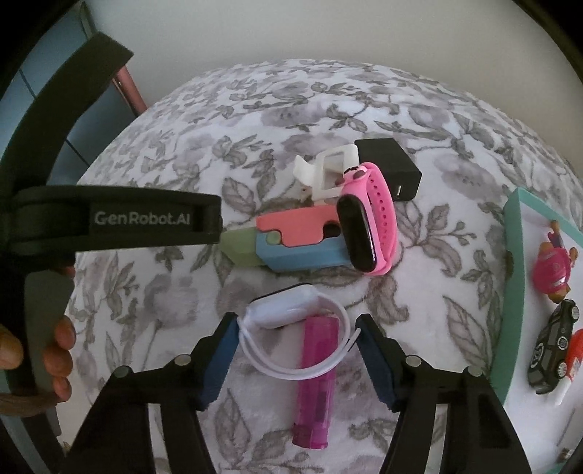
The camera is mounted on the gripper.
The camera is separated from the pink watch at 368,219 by 10.8 cm.
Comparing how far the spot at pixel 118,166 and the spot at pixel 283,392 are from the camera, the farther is the spot at pixel 118,166.
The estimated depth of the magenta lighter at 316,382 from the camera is 10.8 cm.
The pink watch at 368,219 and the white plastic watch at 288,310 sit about 6.3 cm from each other.
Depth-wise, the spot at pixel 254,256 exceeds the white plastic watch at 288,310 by 2.6 cm.
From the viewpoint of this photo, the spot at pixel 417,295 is 12.7 cm away.
